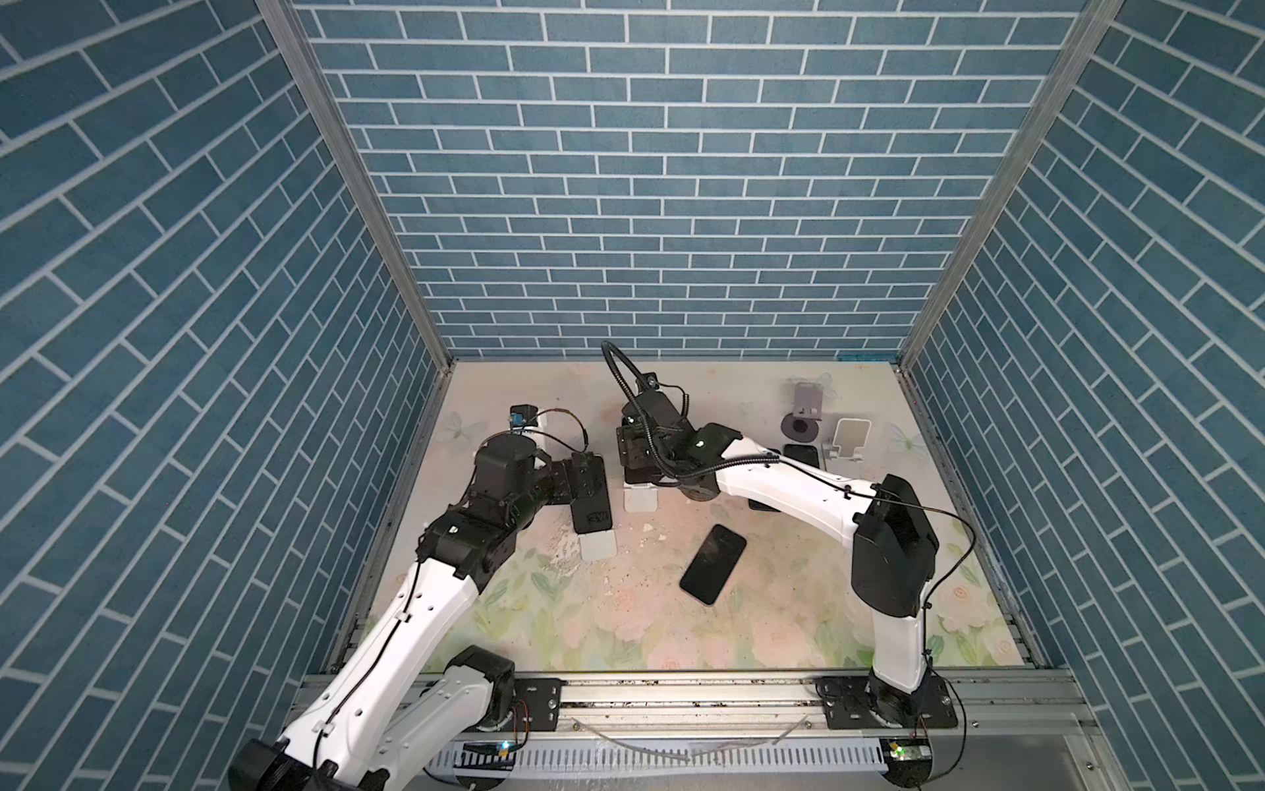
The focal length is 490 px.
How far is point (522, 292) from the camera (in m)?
1.129
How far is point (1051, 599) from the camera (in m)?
0.823
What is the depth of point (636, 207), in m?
0.968
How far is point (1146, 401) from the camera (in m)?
0.657
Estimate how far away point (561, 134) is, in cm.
86.0
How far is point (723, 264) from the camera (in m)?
1.064
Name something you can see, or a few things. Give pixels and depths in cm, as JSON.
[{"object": "white stand", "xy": [600, 546], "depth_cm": 91.8}]
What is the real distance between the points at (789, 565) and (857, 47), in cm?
87.7
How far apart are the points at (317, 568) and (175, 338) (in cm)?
42.5
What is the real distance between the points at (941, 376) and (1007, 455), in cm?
27.9
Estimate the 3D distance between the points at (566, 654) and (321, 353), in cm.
65.3
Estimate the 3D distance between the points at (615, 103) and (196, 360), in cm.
71.1
